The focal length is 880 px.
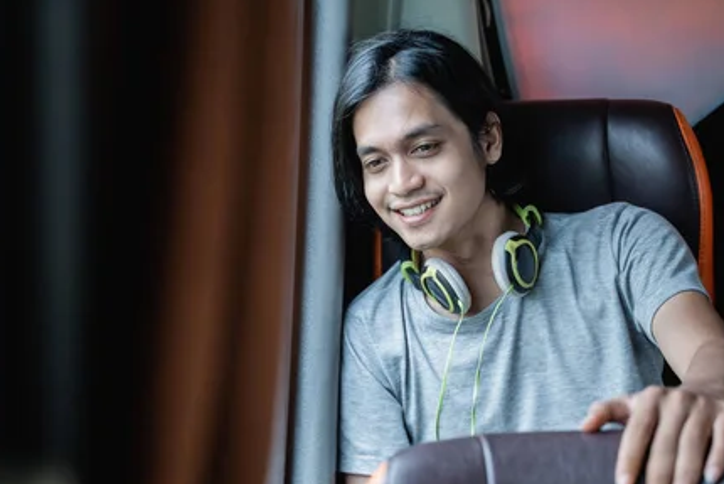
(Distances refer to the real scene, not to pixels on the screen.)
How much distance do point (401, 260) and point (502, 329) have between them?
0.24 metres

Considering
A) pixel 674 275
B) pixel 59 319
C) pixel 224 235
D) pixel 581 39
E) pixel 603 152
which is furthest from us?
pixel 581 39

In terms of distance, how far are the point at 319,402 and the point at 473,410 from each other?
238mm

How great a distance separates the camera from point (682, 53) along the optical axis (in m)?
1.99

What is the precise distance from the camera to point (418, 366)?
1.39m

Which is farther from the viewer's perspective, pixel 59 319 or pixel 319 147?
pixel 319 147

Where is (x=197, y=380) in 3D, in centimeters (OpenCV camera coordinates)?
(-17, 14, 87)

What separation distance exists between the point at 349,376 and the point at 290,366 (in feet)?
0.37

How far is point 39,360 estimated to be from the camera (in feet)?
2.12

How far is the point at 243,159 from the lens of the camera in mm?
1061

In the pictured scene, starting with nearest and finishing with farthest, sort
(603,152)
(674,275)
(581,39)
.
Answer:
1. (674,275)
2. (603,152)
3. (581,39)

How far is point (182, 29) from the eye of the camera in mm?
832

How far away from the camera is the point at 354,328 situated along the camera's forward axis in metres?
1.45

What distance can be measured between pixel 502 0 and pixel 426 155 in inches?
31.9

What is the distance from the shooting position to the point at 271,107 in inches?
43.5

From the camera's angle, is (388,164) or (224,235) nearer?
(224,235)

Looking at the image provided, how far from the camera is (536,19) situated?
6.67 ft

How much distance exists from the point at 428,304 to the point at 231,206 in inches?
19.7

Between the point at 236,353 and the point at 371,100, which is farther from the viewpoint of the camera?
the point at 371,100

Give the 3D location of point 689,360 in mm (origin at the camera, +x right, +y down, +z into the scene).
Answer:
(437, 158, 1189)

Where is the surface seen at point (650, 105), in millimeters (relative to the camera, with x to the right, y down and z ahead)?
(509, -241, 1579)

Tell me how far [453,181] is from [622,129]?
375 millimetres

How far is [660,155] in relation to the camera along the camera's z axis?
1.54 meters
